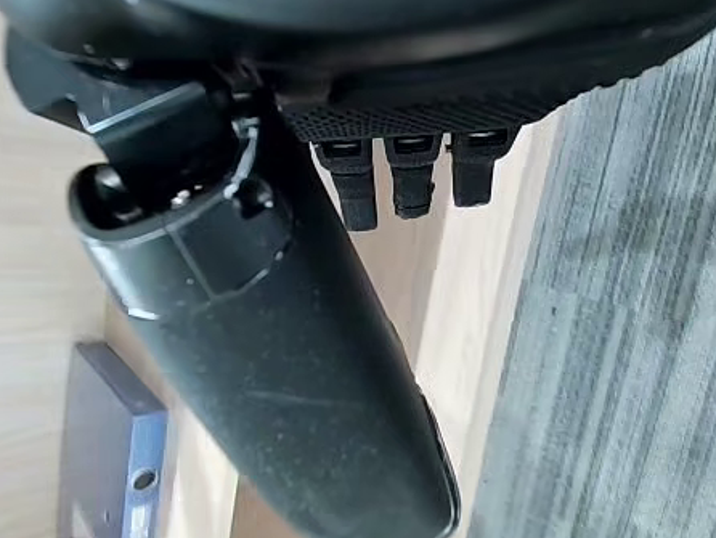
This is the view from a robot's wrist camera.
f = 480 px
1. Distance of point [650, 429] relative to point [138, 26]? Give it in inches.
28.5
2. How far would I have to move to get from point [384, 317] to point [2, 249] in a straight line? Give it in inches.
23.8
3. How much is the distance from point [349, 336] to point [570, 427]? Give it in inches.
28.1
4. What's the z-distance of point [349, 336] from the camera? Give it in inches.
2.7
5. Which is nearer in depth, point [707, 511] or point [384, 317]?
point [384, 317]
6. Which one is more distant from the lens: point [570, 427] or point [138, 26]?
point [570, 427]
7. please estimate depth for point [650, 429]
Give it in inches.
24.3
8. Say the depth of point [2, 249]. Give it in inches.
21.1
